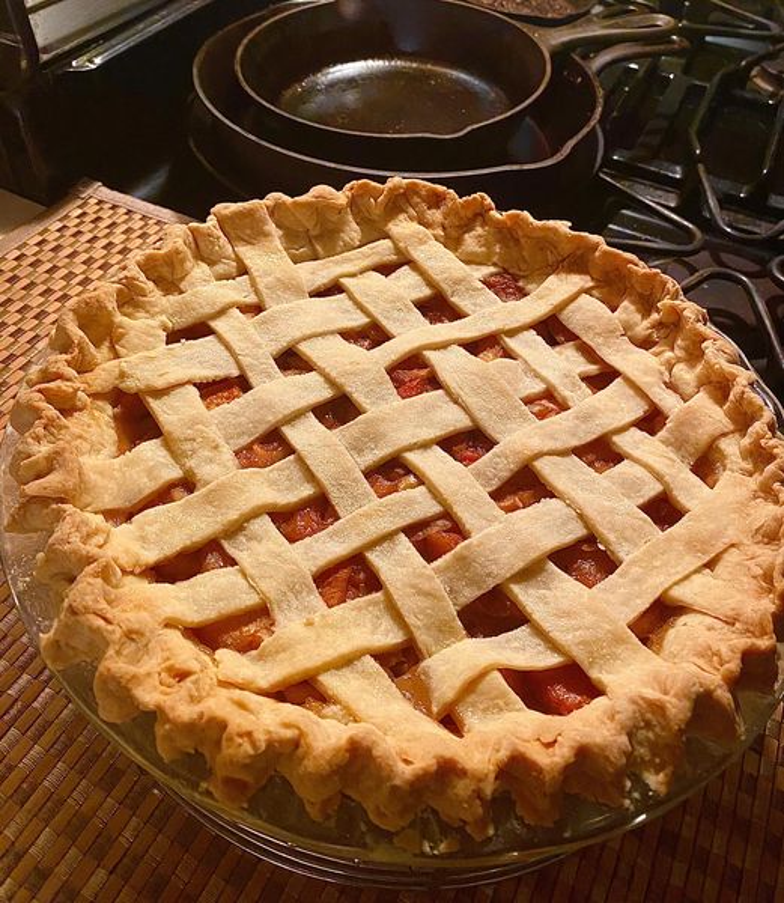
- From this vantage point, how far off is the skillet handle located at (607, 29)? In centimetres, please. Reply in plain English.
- 83.6 centimeters or so.
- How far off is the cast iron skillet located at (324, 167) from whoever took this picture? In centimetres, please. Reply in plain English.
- Around 70.5 centimeters.
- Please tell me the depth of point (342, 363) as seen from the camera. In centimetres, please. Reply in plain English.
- Its depth is about 57.3 centimeters.
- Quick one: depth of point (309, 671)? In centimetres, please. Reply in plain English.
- Depth: 47.9 centimeters.
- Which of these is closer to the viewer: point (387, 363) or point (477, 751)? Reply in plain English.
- Point (477, 751), I think.
